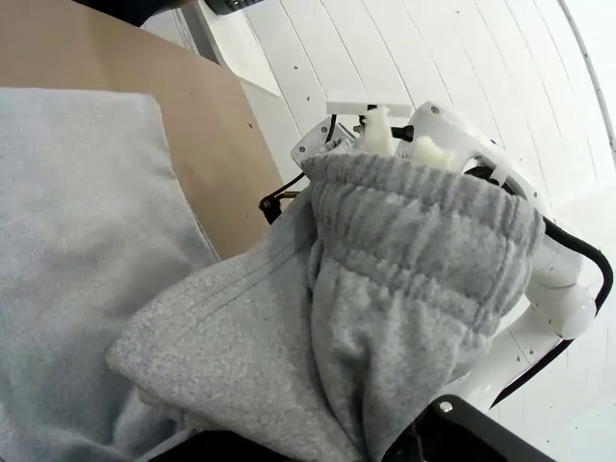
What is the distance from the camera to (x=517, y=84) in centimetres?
152.7

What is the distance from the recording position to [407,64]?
60.31 inches

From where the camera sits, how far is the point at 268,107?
1597 millimetres

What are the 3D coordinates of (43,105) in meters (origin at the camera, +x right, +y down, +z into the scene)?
(-0.195, -0.097, 0.192)

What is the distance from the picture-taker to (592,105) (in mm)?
1509

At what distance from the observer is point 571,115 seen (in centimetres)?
154.0

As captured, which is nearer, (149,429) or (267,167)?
(149,429)

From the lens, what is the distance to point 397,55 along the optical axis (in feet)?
4.99

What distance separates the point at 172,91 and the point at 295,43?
1331 mm

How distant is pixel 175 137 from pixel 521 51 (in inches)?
76.47

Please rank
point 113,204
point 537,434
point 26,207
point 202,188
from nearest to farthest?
point 26,207 < point 113,204 < point 202,188 < point 537,434

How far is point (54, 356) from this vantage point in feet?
0.49

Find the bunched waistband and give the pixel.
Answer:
[423, 231]

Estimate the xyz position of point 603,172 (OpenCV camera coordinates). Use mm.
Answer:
(1893, -405, 1627)

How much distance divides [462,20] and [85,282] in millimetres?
1965

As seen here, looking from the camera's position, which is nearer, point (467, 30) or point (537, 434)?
point (467, 30)

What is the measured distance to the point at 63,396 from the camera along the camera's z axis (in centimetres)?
14.3

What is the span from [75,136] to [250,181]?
1.166ft
